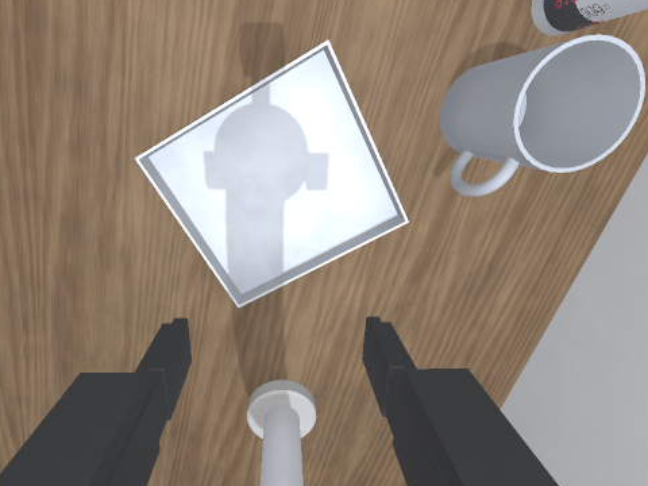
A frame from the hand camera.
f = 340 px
In this image, the depth of the tray seen at (277, 178) is roughly 34.1 cm.
Measured in 3D, the distance from the mug seen at (552, 110) to point (195, 455) is 58.5 cm.
In this image, the depth of the mug seen at (552, 110) is roughly 31.6 cm.
The camera sees point (278, 215) at a depth of 35.5 cm.
As far as I can tell, point (209, 326) is 39.4 cm from the camera.
The estimated depth of point (272, 196) from the camera is 34.7 cm.
Comparing how far point (195, 455) and point (543, 45) are from the camera, the nearer is point (543, 45).
